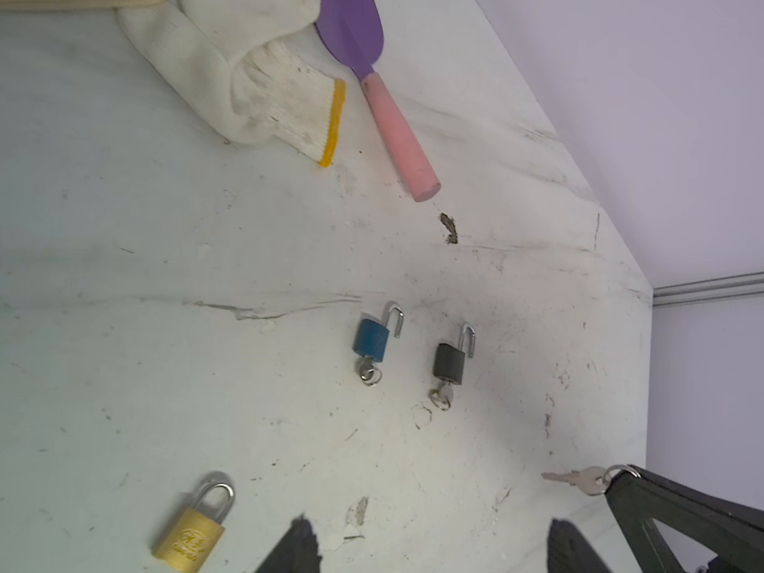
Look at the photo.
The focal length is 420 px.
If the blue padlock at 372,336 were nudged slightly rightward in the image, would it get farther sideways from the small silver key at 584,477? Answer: No
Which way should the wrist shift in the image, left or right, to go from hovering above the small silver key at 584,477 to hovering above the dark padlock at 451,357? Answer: Left
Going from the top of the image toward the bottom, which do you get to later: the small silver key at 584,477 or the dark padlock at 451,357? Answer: The small silver key
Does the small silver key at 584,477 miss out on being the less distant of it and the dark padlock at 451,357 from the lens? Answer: No
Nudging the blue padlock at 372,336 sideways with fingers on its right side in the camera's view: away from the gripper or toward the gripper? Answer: Away from the gripper
